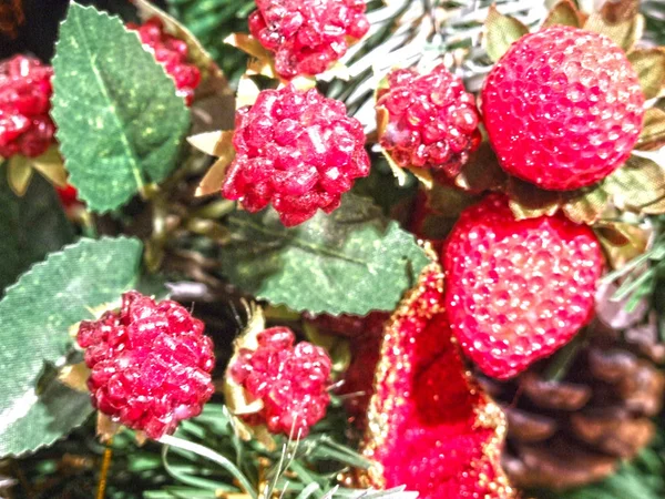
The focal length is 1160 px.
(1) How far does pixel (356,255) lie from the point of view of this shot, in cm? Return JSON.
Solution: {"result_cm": 19.9}
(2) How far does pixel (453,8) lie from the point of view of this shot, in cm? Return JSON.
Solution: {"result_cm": 21.6}
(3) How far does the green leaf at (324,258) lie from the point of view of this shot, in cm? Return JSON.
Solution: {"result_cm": 20.1}
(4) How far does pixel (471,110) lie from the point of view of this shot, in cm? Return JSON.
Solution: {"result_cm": 18.7}
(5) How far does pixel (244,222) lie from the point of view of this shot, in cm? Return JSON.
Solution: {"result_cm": 20.7}
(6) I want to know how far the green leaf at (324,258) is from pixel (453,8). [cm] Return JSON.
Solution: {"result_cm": 5.4}
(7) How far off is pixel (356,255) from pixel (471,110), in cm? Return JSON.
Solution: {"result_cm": 3.2}
